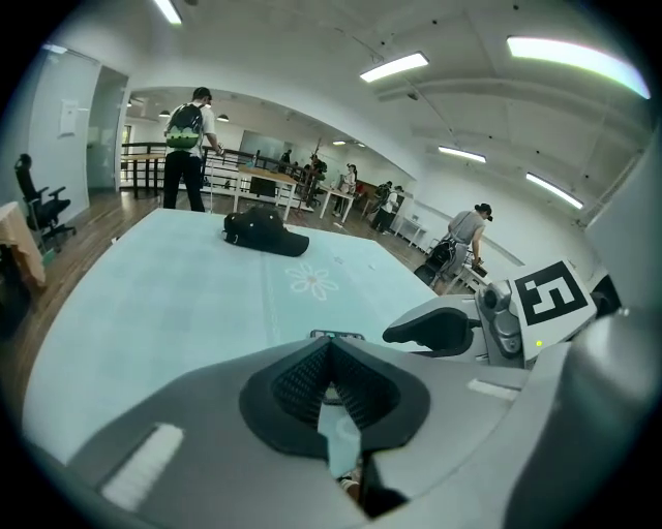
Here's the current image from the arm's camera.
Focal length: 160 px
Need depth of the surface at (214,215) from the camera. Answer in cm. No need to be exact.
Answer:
53 cm
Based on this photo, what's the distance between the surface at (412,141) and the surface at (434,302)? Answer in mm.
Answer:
5589 mm
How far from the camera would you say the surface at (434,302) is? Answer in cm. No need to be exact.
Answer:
16 cm
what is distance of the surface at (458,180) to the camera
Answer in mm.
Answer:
3650 mm
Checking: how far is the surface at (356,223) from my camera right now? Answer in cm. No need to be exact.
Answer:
457 cm
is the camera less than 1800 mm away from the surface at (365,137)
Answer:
No
